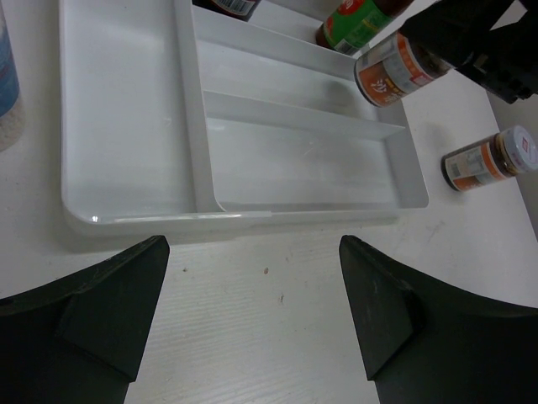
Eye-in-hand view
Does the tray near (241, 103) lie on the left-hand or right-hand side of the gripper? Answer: Left
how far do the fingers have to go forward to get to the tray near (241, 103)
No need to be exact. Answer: ~17 cm
